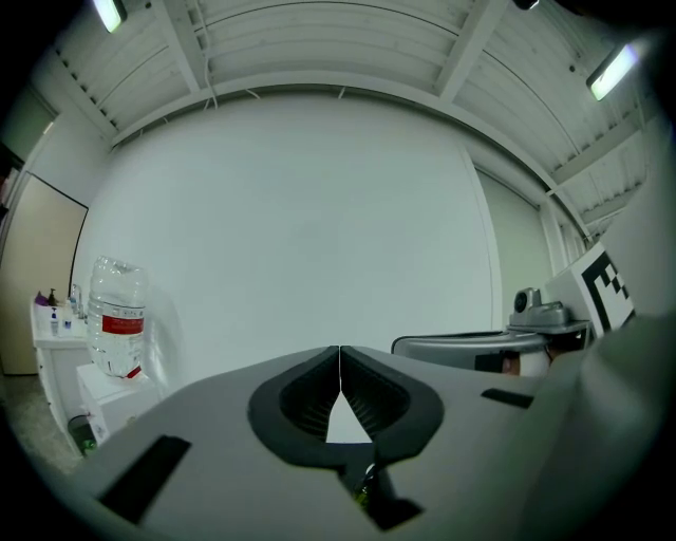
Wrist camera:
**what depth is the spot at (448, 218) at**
About 26.4 in.

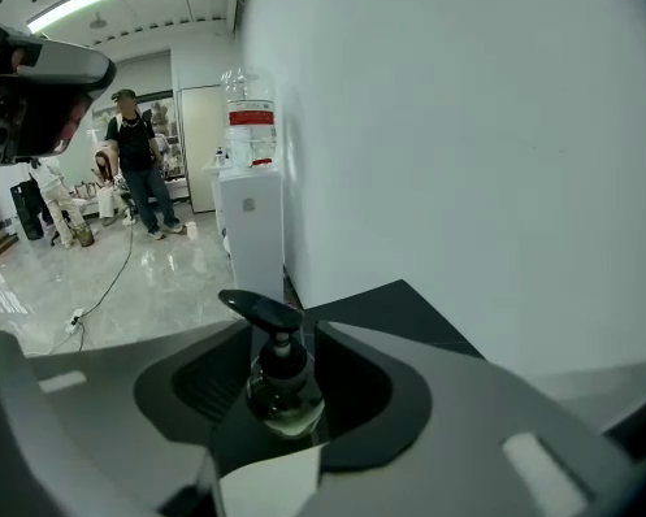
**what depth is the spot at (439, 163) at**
About 10.5 in.

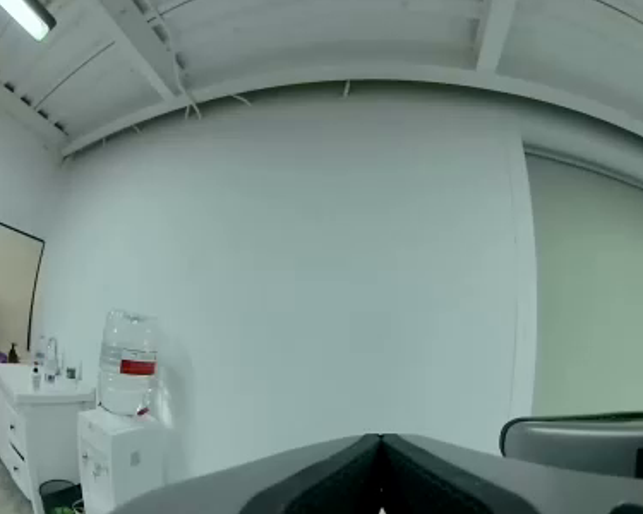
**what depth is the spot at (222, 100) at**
About 72.1 in.

